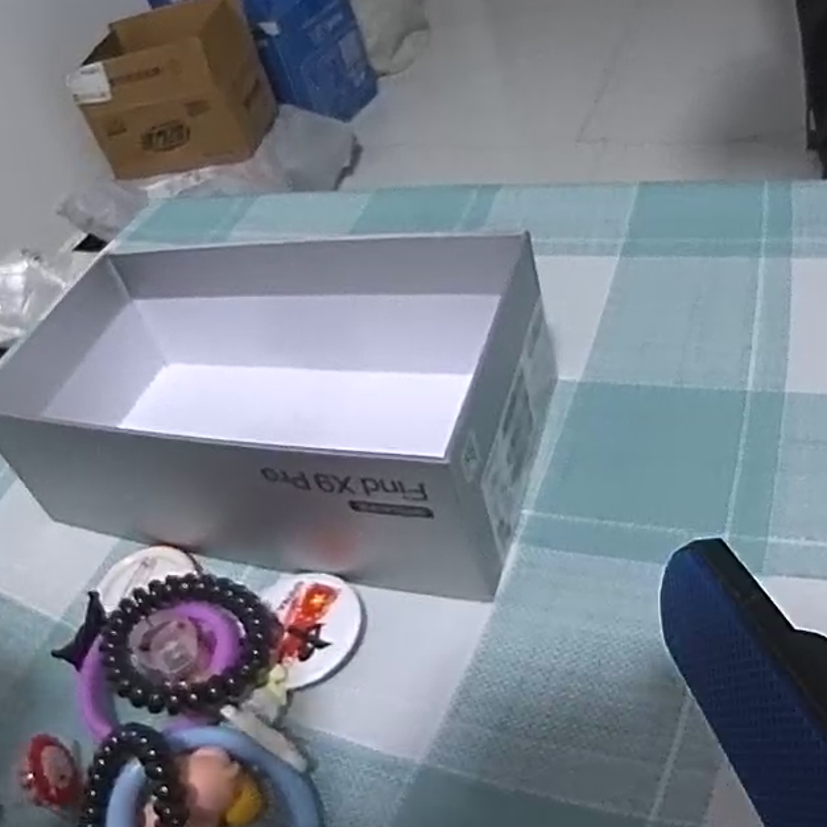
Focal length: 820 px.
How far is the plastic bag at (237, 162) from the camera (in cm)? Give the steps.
Actual size ≈ 50.0 cm
Opposite edges: (62, 203), (355, 136)
Apparent size = √((355 - 62)² + (203 - 136)²) = 301 px
Distance = focal length × actual size / apparent size = 820 × 50.0 / 301 = 136.2 cm
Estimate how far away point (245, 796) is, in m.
0.181
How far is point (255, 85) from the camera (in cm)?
126.2
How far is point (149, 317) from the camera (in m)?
0.347
